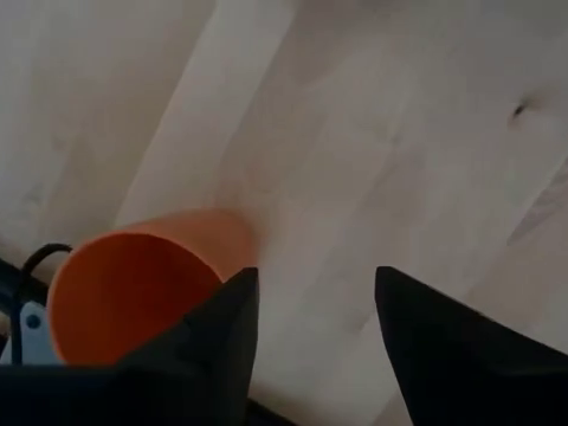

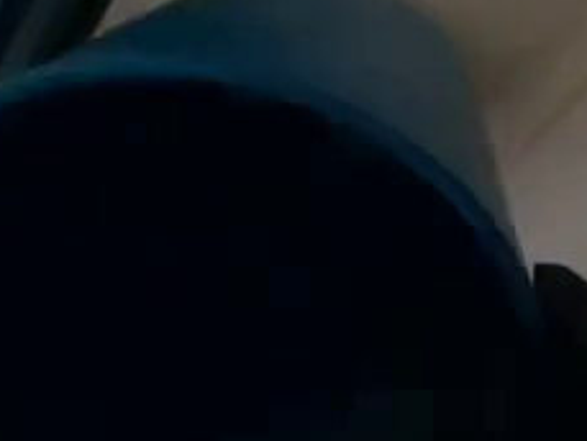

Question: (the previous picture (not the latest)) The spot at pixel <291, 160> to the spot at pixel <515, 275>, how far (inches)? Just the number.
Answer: 6.1

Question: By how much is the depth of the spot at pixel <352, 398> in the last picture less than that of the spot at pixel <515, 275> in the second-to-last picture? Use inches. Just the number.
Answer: 3.6

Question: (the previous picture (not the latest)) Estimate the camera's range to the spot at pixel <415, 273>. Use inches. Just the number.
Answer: 9.4

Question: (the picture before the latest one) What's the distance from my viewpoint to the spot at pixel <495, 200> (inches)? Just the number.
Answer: 8.9

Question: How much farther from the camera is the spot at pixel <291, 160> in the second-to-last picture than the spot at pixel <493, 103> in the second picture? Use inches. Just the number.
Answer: 2.1

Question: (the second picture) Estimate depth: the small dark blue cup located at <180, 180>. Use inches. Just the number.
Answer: 6.3

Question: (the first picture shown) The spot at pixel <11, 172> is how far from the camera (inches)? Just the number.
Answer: 9.9

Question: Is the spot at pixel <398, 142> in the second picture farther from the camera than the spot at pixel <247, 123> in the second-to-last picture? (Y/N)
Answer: N.

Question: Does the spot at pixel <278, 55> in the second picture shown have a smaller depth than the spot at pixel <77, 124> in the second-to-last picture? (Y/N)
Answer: Y.

